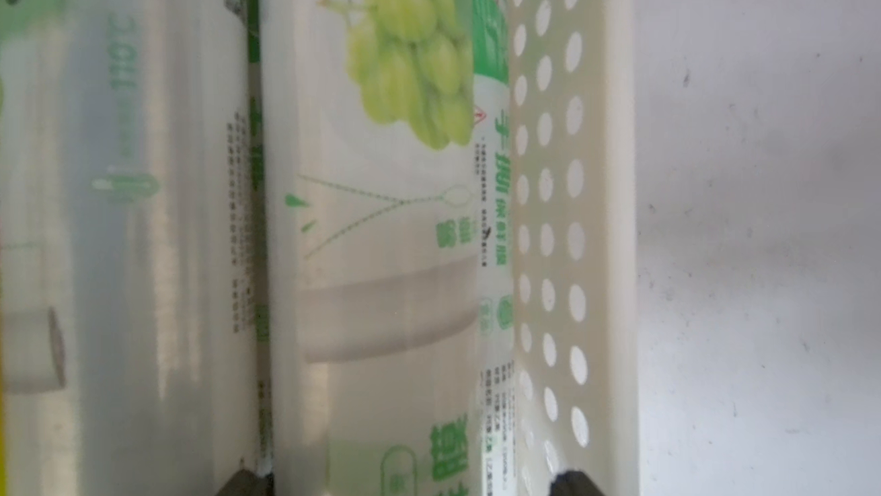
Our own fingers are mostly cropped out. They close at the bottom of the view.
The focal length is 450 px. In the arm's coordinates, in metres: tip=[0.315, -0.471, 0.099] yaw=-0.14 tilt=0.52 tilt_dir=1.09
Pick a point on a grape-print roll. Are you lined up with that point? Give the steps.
Grape-print roll: pixel (382, 256)
Going straight down, the gripper lands at: (411, 493)
Error right in the image ≈ -0.007 m
Error up in the image ≈ 0.047 m
Image right, in the arm's axes = (cos(yaw), sin(yaw)) = (cos(-0.14), sin(-0.14)) = (0.990, -0.140)
Image up, in the arm's axes = (-sin(yaw), cos(yaw)) = (0.140, 0.990)
Move = error right * image right + error up * image up = -0.007 * (0.990, -0.140) + 0.047 * (0.140, 0.990) = (0.000, 0.048) m
Target = tip + move = (0.315, -0.471) + (0.000, 0.048) = (0.315, -0.423) m
Distance to move = sqrt(0.000^2 + 0.048^2) = 0.048 m
Lined up (within 0.02 m)? 0.048 >= 0.02, so no
